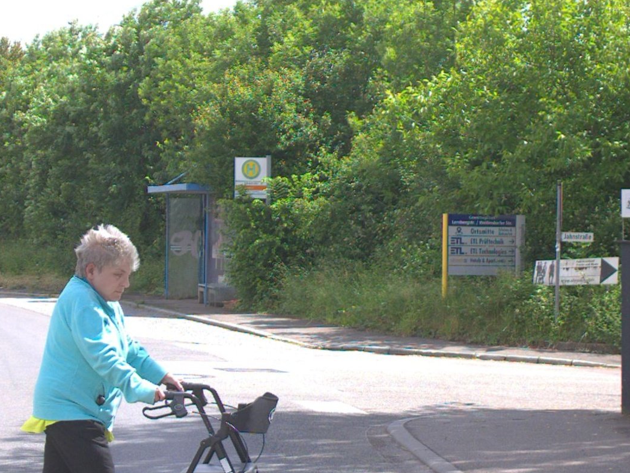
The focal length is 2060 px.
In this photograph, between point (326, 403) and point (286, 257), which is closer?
point (326, 403)

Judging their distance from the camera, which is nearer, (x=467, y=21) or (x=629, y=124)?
(x=629, y=124)

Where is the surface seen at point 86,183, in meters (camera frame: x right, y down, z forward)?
(-7.22, -1.65, 64.96)

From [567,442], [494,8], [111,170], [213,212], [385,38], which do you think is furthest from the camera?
[111,170]

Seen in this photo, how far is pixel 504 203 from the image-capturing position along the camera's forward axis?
35955 millimetres

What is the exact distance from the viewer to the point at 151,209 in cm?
6126

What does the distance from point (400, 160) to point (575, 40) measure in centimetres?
645

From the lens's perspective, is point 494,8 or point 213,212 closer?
point 494,8

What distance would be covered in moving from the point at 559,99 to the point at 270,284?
31.8 feet

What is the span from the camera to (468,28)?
1605 inches

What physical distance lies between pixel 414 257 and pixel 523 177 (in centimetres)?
631

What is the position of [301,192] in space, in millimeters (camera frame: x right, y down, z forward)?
(-299, -963, 45686)

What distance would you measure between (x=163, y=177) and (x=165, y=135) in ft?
4.45

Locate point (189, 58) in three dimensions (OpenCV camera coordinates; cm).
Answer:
(-347, -491, 5707)

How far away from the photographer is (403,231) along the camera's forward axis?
43271 mm

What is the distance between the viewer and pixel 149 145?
61.6 m

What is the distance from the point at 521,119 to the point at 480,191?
1510mm

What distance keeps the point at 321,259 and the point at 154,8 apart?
2239 centimetres

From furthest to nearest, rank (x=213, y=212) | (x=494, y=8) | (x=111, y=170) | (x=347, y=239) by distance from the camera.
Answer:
1. (x=111, y=170)
2. (x=213, y=212)
3. (x=347, y=239)
4. (x=494, y=8)

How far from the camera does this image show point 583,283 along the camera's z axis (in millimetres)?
34504

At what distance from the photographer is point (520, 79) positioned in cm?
3825

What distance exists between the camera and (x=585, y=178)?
1477 inches

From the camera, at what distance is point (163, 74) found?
201 ft
